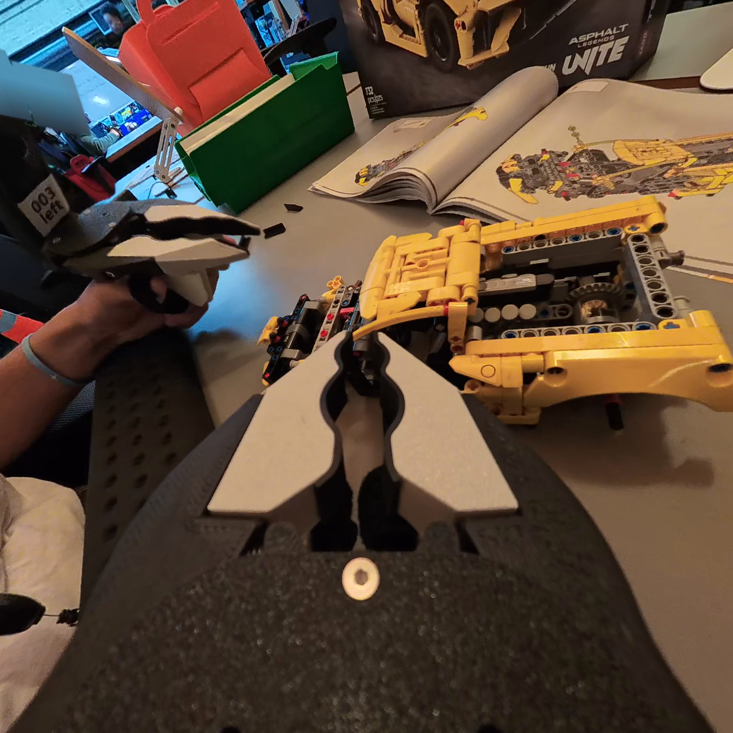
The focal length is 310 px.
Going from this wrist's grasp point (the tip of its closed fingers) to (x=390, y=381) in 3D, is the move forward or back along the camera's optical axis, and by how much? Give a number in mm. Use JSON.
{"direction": "back", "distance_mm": 51}

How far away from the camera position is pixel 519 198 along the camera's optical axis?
0.25 meters

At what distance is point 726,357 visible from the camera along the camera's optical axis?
4.03 inches

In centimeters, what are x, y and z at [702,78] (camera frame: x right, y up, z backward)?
(29.0, 24.8, -26.5)

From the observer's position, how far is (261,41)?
342.1 centimetres

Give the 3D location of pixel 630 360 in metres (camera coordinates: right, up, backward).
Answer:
(0.097, 0.002, -0.113)

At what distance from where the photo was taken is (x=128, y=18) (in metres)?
4.13

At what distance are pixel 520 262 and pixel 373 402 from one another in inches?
4.77

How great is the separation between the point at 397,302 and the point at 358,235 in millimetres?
221

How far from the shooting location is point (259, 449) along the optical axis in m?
0.08

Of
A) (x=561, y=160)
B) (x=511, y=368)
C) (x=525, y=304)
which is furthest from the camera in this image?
(x=561, y=160)

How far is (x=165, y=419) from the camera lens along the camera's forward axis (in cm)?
24.6

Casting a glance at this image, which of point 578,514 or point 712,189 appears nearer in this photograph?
point 578,514

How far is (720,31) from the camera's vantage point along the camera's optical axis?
0.30m

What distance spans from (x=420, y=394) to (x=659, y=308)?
11.1 cm

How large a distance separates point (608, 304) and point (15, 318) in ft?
5.34

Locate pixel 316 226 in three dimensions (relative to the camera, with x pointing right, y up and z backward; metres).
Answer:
(-0.063, 0.177, -0.388)

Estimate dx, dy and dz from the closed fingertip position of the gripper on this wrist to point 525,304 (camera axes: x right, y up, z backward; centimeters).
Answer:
(8.0, 1.6, 0.0)

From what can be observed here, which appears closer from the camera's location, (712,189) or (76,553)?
(712,189)

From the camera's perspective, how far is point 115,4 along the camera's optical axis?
13.504ft

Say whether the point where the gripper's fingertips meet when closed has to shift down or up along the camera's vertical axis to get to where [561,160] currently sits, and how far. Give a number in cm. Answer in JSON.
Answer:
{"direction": "up", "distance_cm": 15.7}

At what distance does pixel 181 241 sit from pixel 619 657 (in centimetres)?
29.1

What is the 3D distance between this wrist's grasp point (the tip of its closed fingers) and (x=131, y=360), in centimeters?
29.4

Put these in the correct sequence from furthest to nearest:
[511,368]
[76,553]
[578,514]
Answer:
1. [76,553]
2. [511,368]
3. [578,514]

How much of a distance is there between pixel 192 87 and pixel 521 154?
969mm

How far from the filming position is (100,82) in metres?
3.53

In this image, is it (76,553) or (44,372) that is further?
(44,372)
